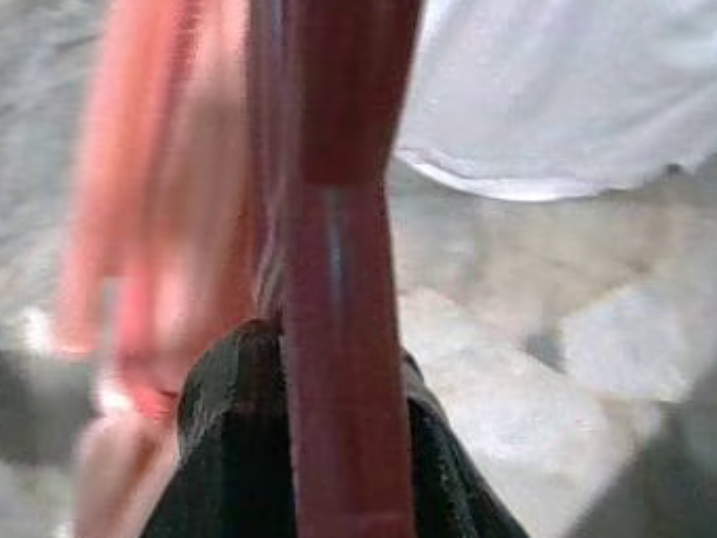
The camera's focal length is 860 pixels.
(1) Checking: how far is the spot at (x=412, y=300) from my camera right now, in centimetres?
Solution: approx. 92.1 cm
(2) Checking: how far is the spot at (x=20, y=532) from my camera right now, in centimetres?
Solution: approx. 70.2 cm
(3) Checking: how far is the spot at (x=448, y=317) from my camera right now, in centimetres?
Solution: approx. 92.4 cm
(4) Checking: how far is the spot at (x=576, y=241) from my camera right now, in centimetres?
Solution: approx. 100.9 cm
(5) Checking: how far is the spot at (x=532, y=243) from my camera right now, in centimetres?
Solution: approx. 99.2 cm
(6) Checking: how far is the spot at (x=713, y=418) from my camera right now, in centimetres?
Solution: approx. 96.0 cm
